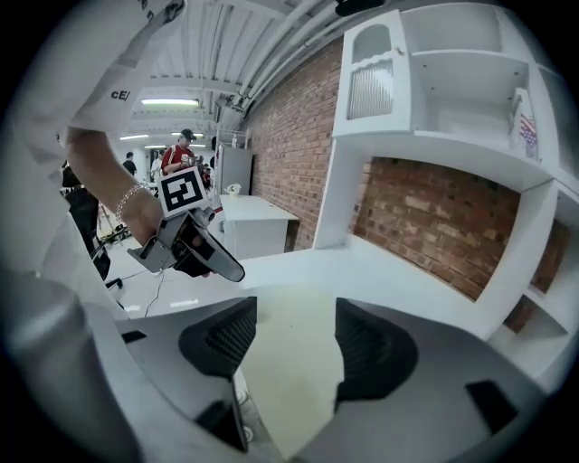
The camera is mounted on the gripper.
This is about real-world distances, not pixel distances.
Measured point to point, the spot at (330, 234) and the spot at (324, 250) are 90mm apart.
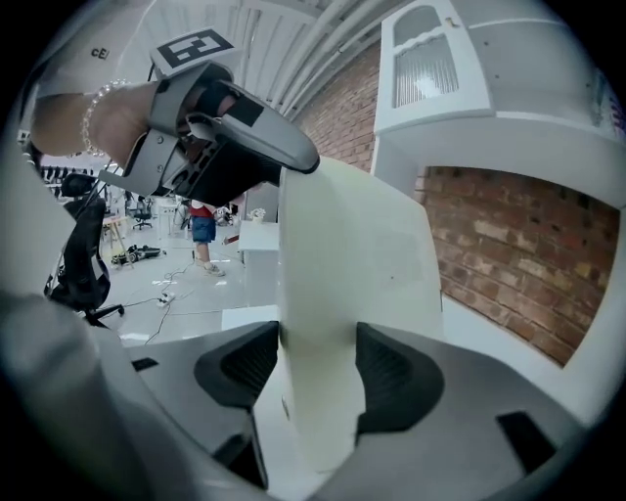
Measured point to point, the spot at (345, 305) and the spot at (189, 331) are 1430mm apart.
